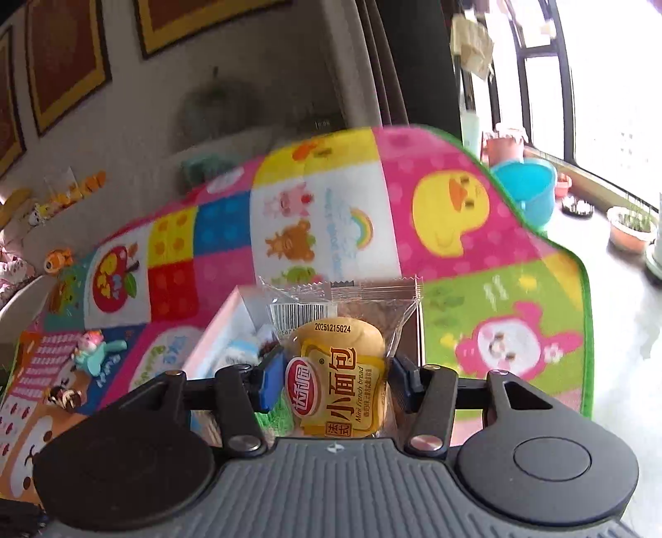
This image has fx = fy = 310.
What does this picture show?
A black gripper is at a small packaged snack, with a colourful cartoon-patterned mat behind it in a room with a bright window.

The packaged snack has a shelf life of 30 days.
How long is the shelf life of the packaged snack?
30 days

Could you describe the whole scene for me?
In the foreground, a black two-fingered gripper is positioned around a clear packet holding a round, tan snack with a yellow label. Behind it is a bright mat decorated with cartoon animals, fruit and a rainbow, with some small toys off to the left. Framed panels hang on the wall, and potted plants and a blue bucket sit near a sunny window on the right.

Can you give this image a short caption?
Gripper at a wrapped snack

Who's farther from the camera here, pixel 350,141 or pixel 357,49?
Pixel 357,49.

ok so pixel 473,349 and the small packaged bread roll at 340,385, which one is further away from the camera in this shot
Pixel 473,349.

